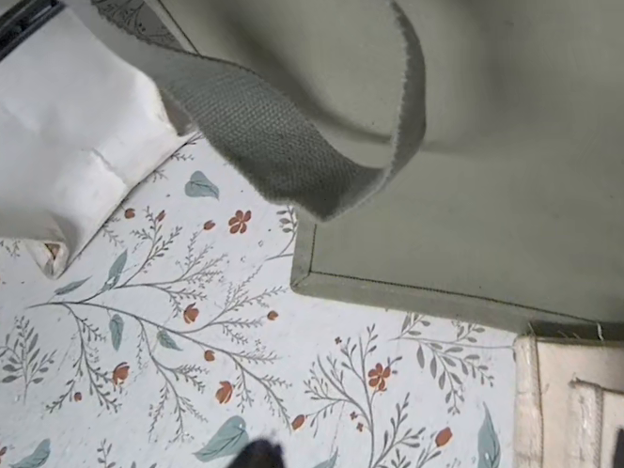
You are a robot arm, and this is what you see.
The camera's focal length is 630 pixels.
> what is the distance from camera to the spot at pixel <100, 372> minus the distance to the spot at pixel <289, 404>
In inches, please. Answer in JSON.
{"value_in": 2.7}
> Between the spot at pixel <289, 404> and the spot at pixel <31, 109>, what's the distance, in inches? Answer in JSON.
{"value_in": 8.9}
> distance from camera to the spot at pixel <31, 109>, in inches? Answer in JSON.
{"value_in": 16.6}
> Using depth, how far is the spot at pixel <35, 466> from the spot at pixel <175, 278>, in inches? Answer in JSON.
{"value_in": 5.0}
> From where this photo was taken, how far away is the spot at pixel <16, 411>, in inches? Answer in JSON.
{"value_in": 19.1}
> Depth estimate for the spot at pixel <35, 466>, please. In inches, please. Answer in JSON.
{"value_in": 18.2}
